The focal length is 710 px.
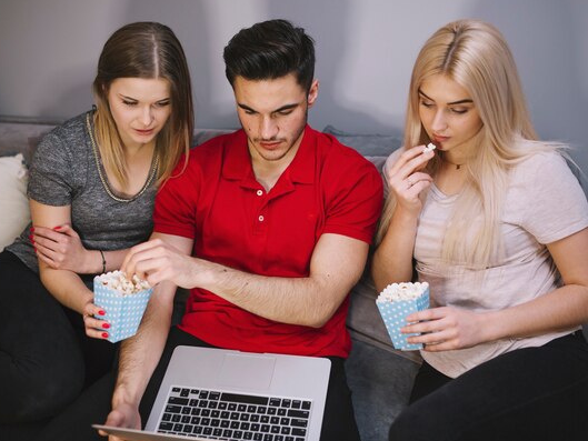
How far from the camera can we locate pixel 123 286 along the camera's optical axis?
5.51 feet

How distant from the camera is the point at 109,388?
184cm

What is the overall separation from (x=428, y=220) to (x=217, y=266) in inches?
22.5

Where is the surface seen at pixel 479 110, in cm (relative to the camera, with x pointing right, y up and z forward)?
(44, 26, 170)

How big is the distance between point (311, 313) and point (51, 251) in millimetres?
800

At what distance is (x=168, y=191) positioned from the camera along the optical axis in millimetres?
2058

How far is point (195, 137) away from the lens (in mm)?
2447

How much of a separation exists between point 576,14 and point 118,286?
164 cm

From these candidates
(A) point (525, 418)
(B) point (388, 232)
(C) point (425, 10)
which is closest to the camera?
(A) point (525, 418)

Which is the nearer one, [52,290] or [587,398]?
[587,398]

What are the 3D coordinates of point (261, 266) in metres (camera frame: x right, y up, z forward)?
(-0.09, -0.13, 2.00)

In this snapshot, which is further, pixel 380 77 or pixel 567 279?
pixel 380 77

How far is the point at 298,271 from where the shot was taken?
6.54ft

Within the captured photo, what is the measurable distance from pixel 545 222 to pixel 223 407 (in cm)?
91

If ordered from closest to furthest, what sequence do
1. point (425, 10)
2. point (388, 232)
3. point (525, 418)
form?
point (525, 418) → point (388, 232) → point (425, 10)

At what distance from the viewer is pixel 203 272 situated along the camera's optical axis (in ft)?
5.73

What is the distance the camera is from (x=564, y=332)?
71.4 inches

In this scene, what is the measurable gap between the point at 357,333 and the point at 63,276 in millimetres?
916

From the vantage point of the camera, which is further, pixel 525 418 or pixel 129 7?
pixel 129 7

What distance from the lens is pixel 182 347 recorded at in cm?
195

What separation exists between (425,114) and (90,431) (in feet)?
3.76

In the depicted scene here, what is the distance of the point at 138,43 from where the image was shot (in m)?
1.96

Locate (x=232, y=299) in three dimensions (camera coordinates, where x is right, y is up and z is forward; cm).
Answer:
(-16, -20, 183)
